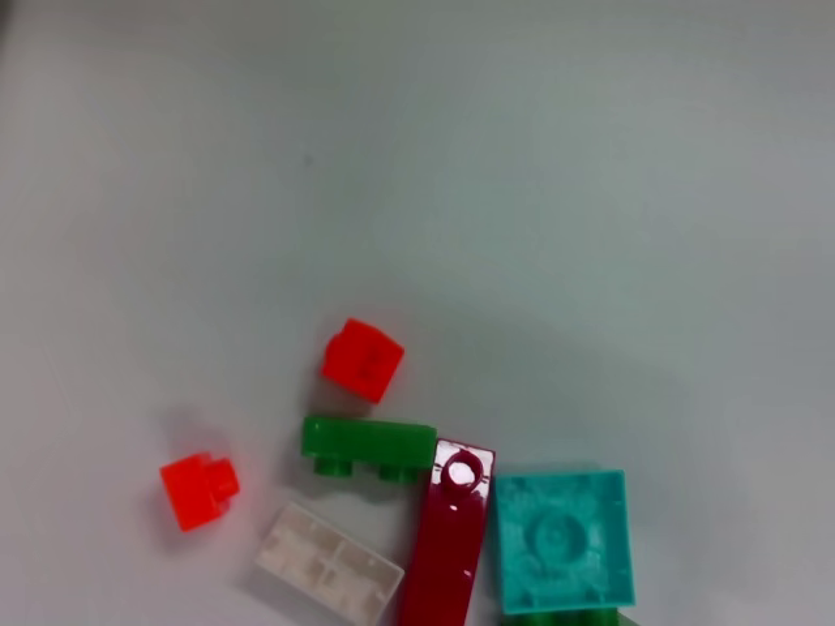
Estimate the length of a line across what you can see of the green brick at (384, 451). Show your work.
True size ≈ 3.1 cm
Opposite edges: (301, 443), (434, 456)
Apparent size = sqrt((434 - 301)^2 + (456 - 443)^2) = 134 px
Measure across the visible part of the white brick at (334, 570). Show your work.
True size ≈ 3.5 cm
Opposite edges: (268, 529), (388, 604)
Apparent size = sqrt((388 - 268)^2 + (604 - 529)^2) = 142 px
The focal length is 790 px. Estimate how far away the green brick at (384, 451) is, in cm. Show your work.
Depth = focal length * true size / apparent size = 790 * 3.1 / 134 = 18.3 cm
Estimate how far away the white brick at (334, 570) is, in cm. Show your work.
Depth = focal length * true size / apparent size = 790 * 3.5 / 142 = 19.5 cm
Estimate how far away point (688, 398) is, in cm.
20.8
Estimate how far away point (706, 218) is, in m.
0.21
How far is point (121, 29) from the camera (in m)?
0.21
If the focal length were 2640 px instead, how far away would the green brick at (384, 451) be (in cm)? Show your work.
Depth = focal length * true size / apparent size = 2640 * 3.1 / 134 = 61.1 cm
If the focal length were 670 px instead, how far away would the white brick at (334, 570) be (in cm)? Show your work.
Depth = focal length * true size / apparent size = 670 * 3.5 / 142 = 16.5 cm
